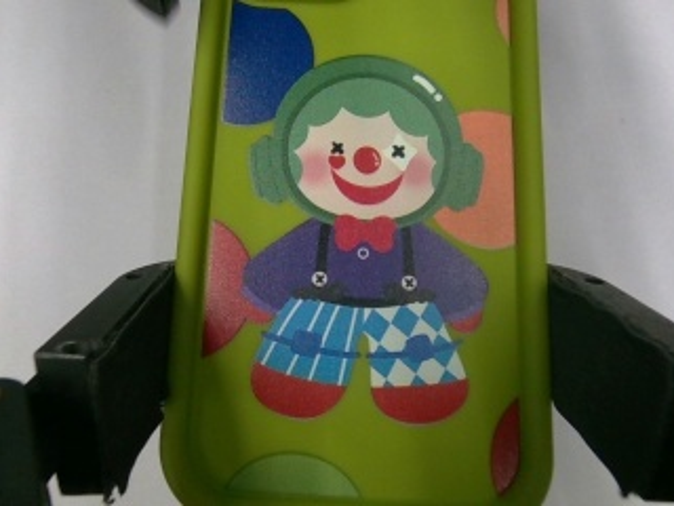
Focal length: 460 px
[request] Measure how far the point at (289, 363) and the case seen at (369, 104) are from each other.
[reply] 0.05 m
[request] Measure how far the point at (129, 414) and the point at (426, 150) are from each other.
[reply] 0.07 m
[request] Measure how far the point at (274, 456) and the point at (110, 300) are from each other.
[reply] 0.04 m
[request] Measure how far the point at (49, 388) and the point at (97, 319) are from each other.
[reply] 0.01 m
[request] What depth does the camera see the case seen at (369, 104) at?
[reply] 0.09 m
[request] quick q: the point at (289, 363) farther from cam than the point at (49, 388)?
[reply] yes
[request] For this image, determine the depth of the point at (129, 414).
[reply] 0.07 m
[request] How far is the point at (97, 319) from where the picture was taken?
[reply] 0.06 m
